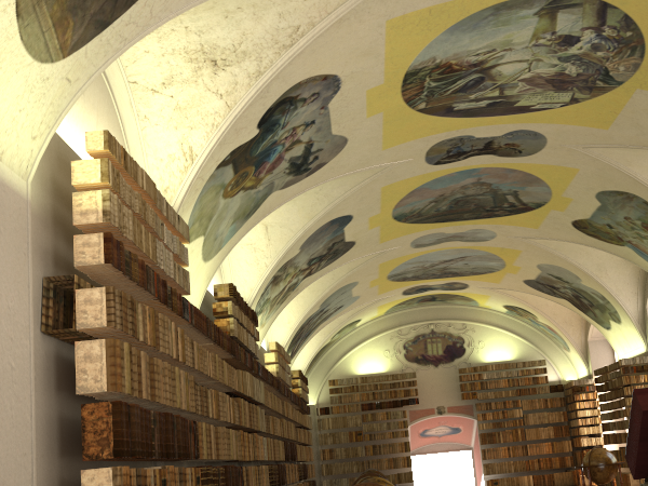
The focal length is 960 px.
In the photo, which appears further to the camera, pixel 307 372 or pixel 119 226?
pixel 307 372

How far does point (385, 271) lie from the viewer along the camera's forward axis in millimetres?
29349

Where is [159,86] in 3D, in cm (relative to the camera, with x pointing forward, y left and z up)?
(1214, 205, 195)

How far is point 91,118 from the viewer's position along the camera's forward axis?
10.9 metres

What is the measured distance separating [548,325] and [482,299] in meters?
2.69

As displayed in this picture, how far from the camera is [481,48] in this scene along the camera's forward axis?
14273 millimetres

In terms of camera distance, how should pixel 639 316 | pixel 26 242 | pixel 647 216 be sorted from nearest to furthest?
pixel 26 242 → pixel 647 216 → pixel 639 316

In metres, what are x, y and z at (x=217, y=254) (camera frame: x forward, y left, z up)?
(15.93, 1.75, -0.19)

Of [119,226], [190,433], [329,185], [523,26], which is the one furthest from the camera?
[329,185]

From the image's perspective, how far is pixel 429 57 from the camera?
14.2 m

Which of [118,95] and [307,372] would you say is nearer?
[118,95]

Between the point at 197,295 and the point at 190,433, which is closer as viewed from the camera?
the point at 190,433

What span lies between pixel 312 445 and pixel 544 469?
8836 mm

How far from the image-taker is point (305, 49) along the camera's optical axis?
40.0 ft

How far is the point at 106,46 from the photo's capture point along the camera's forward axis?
8747mm

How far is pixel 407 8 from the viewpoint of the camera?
40.7 feet

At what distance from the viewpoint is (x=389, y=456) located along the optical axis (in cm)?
3688

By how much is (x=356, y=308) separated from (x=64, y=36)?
88.5ft

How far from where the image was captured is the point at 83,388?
8.38 meters

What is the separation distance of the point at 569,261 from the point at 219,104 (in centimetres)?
1726

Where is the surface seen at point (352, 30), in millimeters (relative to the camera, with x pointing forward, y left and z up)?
(12414, -375, 2745)

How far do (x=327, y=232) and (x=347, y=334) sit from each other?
16984mm

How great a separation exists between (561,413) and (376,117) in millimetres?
23424
